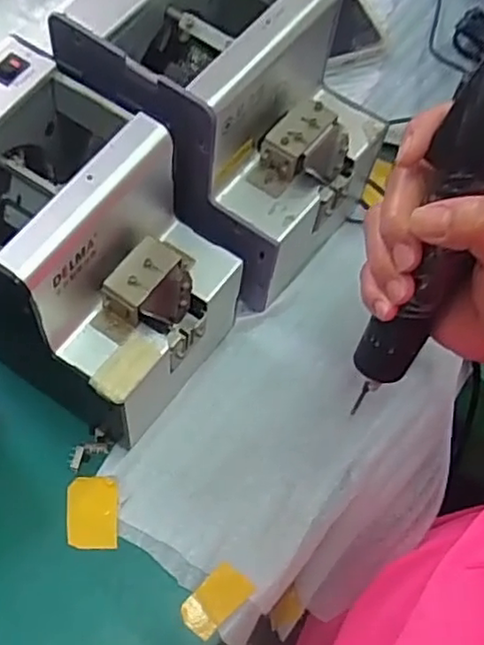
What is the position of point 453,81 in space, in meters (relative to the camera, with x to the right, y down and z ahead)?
(0.165, -0.181, 0.620)

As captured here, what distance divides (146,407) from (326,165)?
0.195 meters

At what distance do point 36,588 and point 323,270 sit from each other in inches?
12.02

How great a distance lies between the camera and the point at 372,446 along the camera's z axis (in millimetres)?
454

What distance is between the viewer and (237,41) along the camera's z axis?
16.44 inches

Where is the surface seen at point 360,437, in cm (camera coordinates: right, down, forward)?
(8.1, 8.3, 45.2)

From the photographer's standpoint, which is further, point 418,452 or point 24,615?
point 418,452

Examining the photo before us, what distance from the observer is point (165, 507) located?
1.340 ft

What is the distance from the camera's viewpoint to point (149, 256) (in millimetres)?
392

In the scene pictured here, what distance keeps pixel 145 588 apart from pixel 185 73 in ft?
1.173

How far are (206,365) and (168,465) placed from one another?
0.081 meters

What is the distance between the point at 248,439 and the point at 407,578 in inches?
5.47

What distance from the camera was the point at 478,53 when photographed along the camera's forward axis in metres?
0.654

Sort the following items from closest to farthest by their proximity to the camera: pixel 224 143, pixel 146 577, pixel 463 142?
pixel 463 142 < pixel 146 577 < pixel 224 143

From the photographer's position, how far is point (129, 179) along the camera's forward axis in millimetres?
377

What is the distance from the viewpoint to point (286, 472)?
43.3cm

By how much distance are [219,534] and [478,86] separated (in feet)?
0.884

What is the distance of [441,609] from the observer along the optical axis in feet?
0.891

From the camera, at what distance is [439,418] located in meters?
0.465

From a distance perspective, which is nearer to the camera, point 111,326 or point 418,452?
point 111,326

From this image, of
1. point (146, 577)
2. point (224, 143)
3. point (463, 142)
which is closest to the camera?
point (463, 142)

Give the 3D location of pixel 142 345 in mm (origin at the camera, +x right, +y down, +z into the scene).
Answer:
(-61, 16, 389)
